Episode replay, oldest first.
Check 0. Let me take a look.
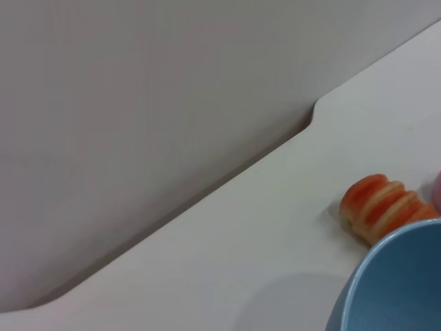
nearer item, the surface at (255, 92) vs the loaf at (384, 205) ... loaf at (384, 205)
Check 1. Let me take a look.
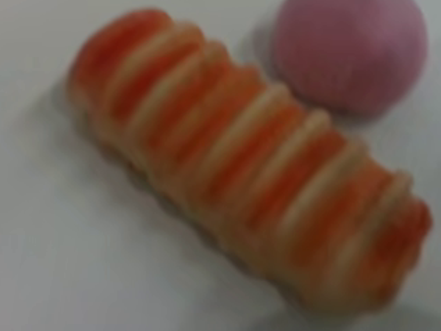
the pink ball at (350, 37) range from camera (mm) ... 330
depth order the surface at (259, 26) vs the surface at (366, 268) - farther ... surface at (259, 26)
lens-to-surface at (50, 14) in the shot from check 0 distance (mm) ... 216
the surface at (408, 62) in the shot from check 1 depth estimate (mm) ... 339
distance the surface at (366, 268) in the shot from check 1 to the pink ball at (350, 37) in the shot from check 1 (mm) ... 98
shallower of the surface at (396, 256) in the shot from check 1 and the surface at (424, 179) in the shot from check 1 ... surface at (396, 256) in the shot from check 1
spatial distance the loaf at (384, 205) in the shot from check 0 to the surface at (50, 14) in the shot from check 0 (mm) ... 268
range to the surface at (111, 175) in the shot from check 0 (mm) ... 317
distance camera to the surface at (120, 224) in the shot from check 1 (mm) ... 305
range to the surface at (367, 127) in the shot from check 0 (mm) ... 461
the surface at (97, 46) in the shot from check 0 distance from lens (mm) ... 246
